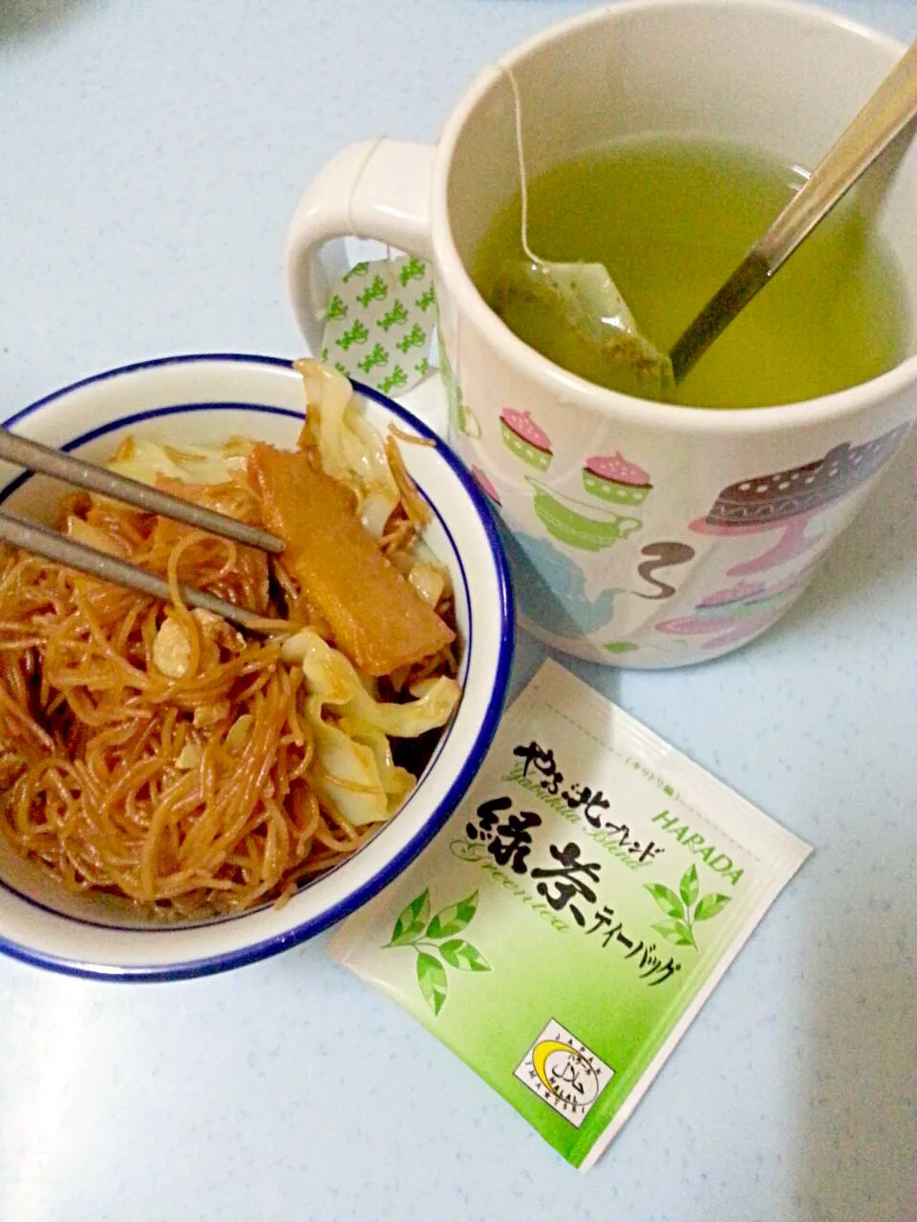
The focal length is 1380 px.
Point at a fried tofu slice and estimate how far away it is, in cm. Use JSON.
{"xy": [344, 565], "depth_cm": 28.0}
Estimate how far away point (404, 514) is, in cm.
29.0
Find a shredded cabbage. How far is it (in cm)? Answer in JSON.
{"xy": [361, 728], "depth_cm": 27.8}
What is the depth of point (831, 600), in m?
0.320
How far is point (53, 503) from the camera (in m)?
0.294
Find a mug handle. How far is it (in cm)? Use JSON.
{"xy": [357, 212], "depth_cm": 24.4}
